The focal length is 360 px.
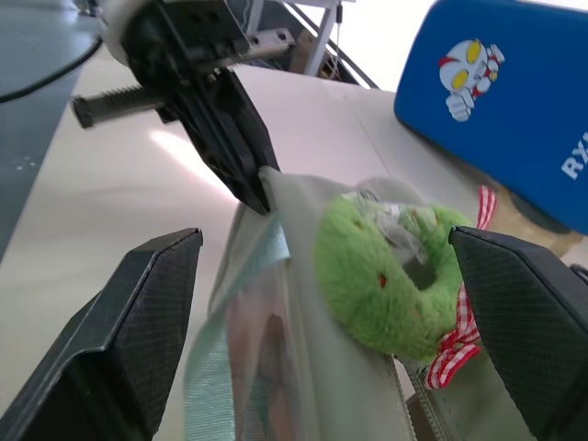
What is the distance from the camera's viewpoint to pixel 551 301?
2.46 inches

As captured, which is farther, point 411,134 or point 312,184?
point 411,134

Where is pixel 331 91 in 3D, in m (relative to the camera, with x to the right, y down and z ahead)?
(0.077, -0.237, 0.668)

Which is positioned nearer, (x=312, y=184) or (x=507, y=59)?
(x=312, y=184)

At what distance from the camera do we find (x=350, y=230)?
0.107m

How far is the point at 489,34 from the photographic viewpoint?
47.0 centimetres

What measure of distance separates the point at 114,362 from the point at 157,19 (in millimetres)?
154

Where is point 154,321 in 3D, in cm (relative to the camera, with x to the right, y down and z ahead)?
(-2.6, 1.9, 6.9)

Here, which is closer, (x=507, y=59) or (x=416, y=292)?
(x=416, y=292)

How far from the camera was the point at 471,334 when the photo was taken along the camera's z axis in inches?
4.04

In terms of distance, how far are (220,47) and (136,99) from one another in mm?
47

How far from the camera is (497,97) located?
1.549 feet

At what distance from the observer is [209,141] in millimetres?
178

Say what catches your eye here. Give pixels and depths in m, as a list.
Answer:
- green plush keychain (386, 276): 0.101 m

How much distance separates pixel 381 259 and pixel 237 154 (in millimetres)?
99

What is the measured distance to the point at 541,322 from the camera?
6.5 cm

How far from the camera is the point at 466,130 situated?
1.690 feet

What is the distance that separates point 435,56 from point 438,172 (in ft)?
0.575
